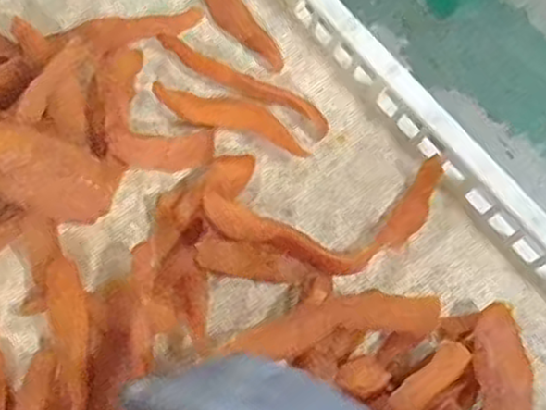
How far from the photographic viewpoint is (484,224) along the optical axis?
51.1cm

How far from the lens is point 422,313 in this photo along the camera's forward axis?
0.447m

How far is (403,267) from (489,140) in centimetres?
99.1

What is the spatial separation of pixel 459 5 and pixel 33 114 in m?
1.122

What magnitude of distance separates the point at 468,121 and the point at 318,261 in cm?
101.6

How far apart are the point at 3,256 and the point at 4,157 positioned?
0.068m

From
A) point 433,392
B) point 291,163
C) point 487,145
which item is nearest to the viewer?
point 433,392

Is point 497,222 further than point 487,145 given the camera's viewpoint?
No

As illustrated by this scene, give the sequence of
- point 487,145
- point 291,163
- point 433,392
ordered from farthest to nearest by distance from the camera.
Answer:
point 487,145
point 291,163
point 433,392

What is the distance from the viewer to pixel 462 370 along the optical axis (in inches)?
18.12

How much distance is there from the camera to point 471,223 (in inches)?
20.03

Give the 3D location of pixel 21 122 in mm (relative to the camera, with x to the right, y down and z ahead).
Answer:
(-163, -53, 453)

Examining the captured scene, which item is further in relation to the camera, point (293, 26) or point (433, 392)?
point (293, 26)

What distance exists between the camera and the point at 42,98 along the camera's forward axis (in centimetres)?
46.3

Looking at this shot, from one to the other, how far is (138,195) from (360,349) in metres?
0.181

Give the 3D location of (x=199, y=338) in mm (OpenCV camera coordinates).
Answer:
(-47, 84, 457)

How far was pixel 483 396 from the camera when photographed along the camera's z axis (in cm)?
45.6

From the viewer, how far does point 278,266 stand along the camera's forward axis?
473mm

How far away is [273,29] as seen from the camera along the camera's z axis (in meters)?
0.533

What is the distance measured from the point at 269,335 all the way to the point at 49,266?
0.479 ft

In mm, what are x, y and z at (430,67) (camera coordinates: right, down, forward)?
(308, -271, 1405)

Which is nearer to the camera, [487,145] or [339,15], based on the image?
[339,15]

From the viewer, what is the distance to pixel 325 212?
501mm
